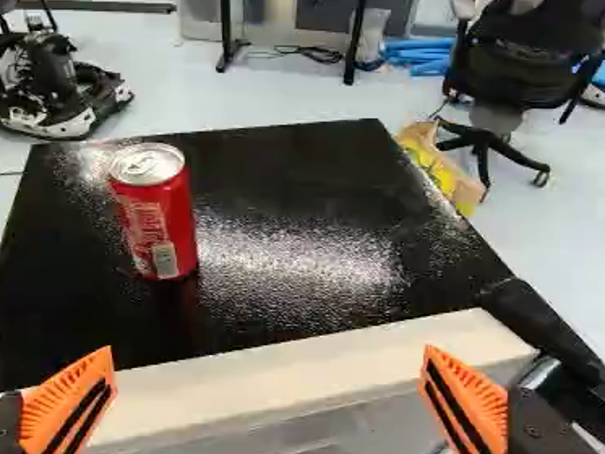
Okay, and how long is the red drink can (meters)?
Answer:
0.112 m
Does a 0.031 m opening suffice to grasp the red drink can across its width?
Answer:
no
Estimate the camera's range to the fridge. (in meters)
Answer:
0.408 m
